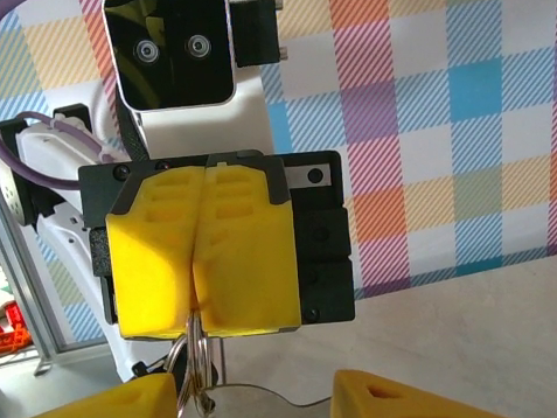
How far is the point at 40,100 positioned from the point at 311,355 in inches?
21.43

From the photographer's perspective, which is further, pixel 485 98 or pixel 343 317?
pixel 485 98

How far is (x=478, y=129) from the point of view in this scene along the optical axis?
0.780m

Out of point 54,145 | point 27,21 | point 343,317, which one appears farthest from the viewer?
point 27,21

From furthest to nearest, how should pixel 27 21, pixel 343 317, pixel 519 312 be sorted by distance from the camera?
1. pixel 519 312
2. pixel 27 21
3. pixel 343 317

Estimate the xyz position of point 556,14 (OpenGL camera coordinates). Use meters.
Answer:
(0.426, 0.299, -0.743)

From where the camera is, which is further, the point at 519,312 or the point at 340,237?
the point at 519,312

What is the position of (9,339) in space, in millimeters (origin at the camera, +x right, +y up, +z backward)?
(-497, -241, -804)

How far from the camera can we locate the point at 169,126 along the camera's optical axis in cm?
22.8

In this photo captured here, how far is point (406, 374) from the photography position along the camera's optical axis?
0.593m

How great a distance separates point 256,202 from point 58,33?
644mm

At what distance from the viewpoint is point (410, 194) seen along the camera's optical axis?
31.31 inches

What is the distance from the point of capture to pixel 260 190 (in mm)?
134

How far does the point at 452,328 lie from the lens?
665 mm

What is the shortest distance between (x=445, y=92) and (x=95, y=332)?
2.324 ft

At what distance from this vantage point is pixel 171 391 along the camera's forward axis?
0.283 ft

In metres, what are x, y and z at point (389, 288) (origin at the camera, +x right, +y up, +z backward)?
(0.201, -0.146, -0.849)

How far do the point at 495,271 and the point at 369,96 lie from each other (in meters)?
0.363

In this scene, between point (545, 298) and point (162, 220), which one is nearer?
point (162, 220)

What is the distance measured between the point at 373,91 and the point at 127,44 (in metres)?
0.616

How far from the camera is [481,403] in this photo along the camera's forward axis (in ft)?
1.737

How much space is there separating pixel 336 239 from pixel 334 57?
1.908 feet

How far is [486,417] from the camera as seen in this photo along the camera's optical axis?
7.1cm
